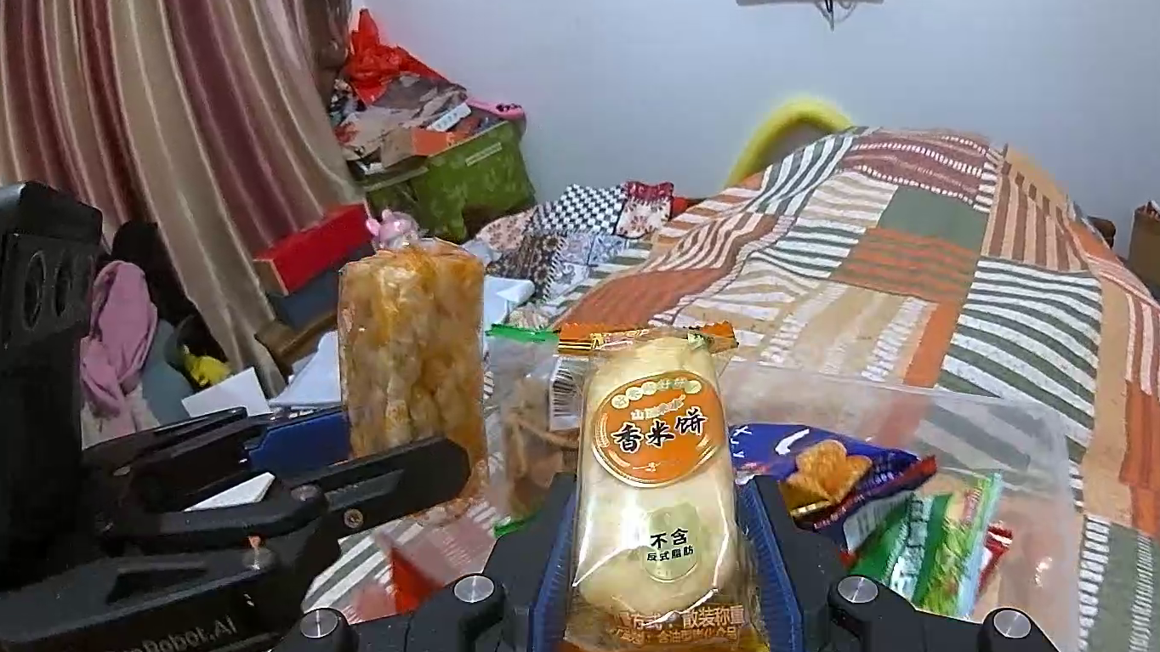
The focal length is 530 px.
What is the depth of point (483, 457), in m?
0.146
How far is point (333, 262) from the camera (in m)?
1.001
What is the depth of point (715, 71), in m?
1.386
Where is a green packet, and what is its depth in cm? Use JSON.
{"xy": [927, 545], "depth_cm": 16.1}
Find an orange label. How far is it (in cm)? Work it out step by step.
Position in the image: (657, 427)
Endpoints: (593, 446), (723, 413)
Apparent size = √((723 − 593)² + (446 − 413)²) = 134 px
Real size ≈ 3.0 cm
Distance from the camera = focal length × real size / apparent size = 530 × 3.0 / 134 = 11.9 cm
